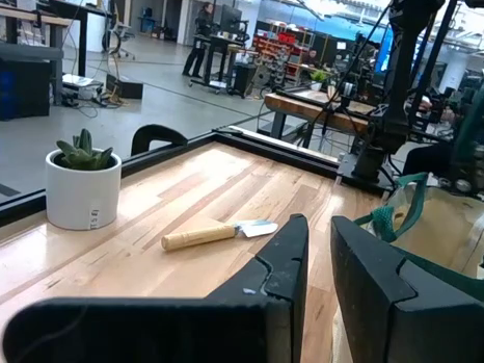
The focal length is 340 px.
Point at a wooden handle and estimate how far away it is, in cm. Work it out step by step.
Pixel: (177, 241)
Edges: (161, 244), (234, 228)
Size in pixels = sqrt((234 - 161)^2 + (244 - 228)^2) = 75 px
Physical size: about 9.4 cm
Distance from the camera = focal length * physical size / size in pixels = 340 * 9.4 / 75 = 42.6 cm
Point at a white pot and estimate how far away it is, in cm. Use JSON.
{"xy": [81, 190], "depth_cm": 37.7}
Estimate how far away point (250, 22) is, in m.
4.772
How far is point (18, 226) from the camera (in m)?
0.369
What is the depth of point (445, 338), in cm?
4.5
